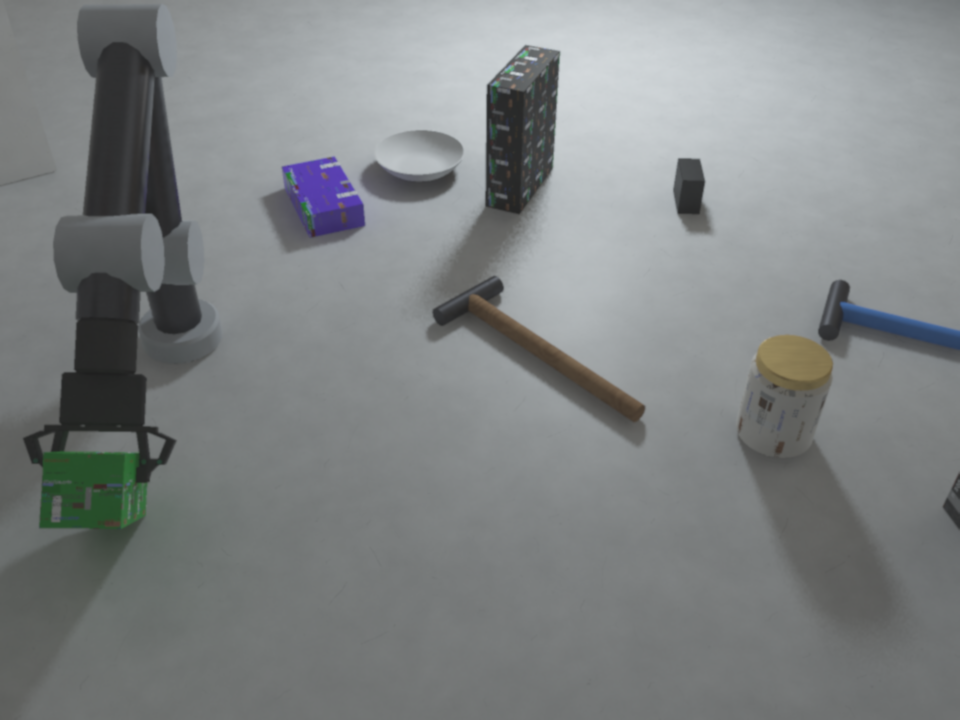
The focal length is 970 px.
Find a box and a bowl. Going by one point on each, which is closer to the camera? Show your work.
Box: pixel (521, 127), depth ≈ 142.6 cm
Bowl: pixel (419, 154), depth ≈ 165.7 cm
Depths: 142.6 < 165.7
Answer: box
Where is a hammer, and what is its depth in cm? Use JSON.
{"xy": [878, 320], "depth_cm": 129.5}
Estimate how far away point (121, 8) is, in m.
1.060
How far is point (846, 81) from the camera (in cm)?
189.4
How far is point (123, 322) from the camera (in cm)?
96.5
